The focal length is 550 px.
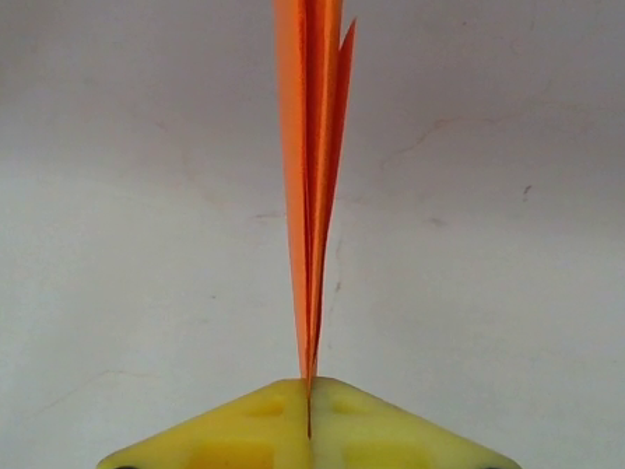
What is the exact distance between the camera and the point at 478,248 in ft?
0.687

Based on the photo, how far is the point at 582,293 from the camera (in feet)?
0.658

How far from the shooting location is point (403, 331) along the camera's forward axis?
21.0cm

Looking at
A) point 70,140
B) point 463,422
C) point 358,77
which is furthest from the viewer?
point 70,140

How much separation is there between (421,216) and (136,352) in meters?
0.129

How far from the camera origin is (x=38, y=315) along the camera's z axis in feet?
0.781

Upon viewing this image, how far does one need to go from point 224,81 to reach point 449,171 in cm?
10.5

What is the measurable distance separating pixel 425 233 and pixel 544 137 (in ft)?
0.192

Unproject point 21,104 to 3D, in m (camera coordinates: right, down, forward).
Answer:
(-0.140, -0.063, 0.258)

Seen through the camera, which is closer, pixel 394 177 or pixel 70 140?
pixel 394 177

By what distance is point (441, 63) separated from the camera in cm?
22.3

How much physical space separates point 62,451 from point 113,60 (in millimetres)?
173

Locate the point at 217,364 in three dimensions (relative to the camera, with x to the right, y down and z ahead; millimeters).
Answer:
(-38, 52, 220)

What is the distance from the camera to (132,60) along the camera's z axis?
9.84 inches

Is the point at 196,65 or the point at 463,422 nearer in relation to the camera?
the point at 463,422

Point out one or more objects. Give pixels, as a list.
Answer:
- paper plane (312, 157)

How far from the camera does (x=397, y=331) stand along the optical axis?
0.210m

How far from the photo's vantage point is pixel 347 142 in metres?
0.225
